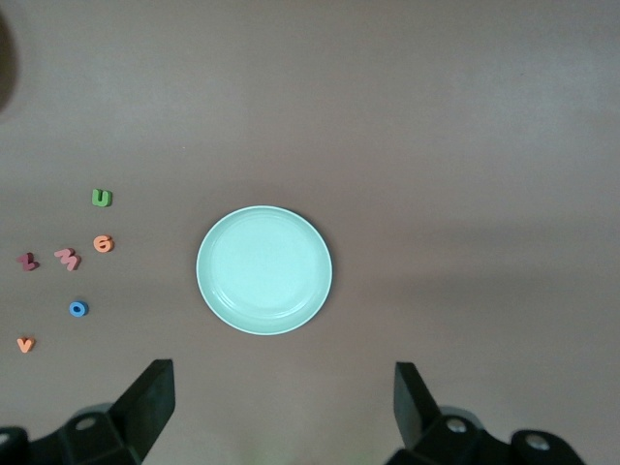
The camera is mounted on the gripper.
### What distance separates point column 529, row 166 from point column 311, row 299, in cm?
37.0 centimetres

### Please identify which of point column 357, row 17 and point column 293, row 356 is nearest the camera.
Point column 357, row 17

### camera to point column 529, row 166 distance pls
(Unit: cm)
53.2 centimetres

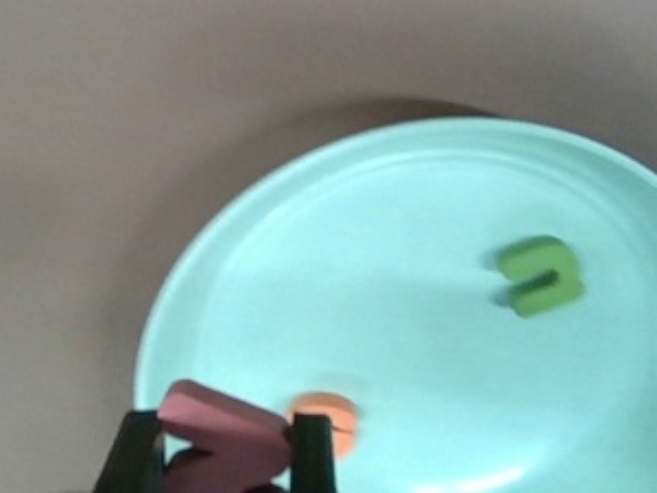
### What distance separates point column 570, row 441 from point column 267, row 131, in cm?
15.9 centimetres

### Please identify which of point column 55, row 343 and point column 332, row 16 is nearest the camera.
Point column 332, row 16

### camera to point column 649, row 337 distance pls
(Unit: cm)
29.7 centimetres

